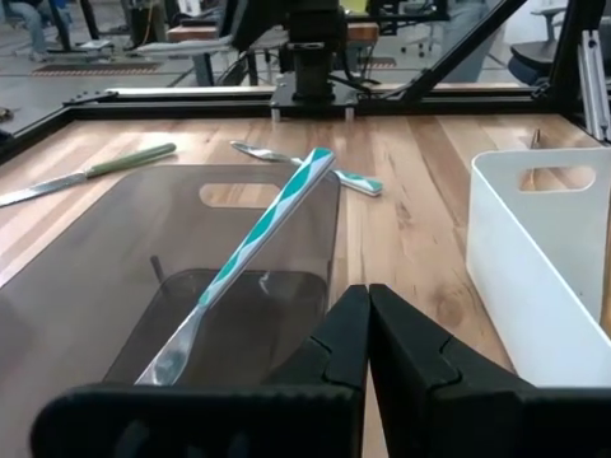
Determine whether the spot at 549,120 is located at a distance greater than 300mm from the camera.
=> yes
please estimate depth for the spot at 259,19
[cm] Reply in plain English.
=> The spot at 259,19 appears at a camera distance of 29.1cm.
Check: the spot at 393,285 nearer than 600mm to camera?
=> yes
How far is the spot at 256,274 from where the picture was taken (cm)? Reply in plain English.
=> The distance between the lens and the spot at 256,274 is 30.8cm.
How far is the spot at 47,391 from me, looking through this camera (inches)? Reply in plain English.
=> In camera coordinates, the spot at 47,391 has a depth of 9.2in.
